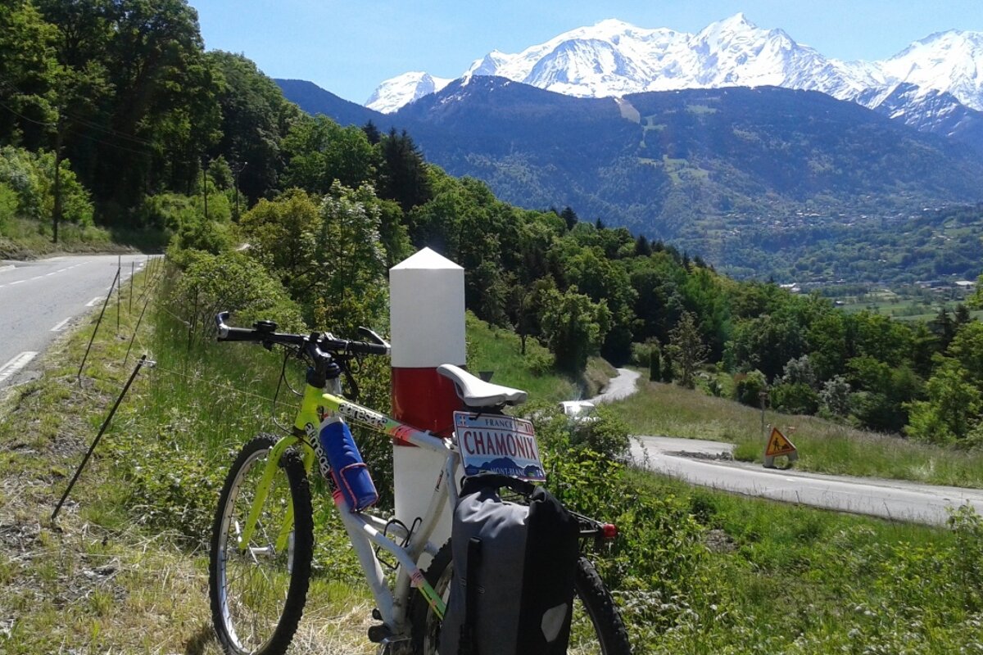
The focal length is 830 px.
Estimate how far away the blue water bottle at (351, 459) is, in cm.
289.8
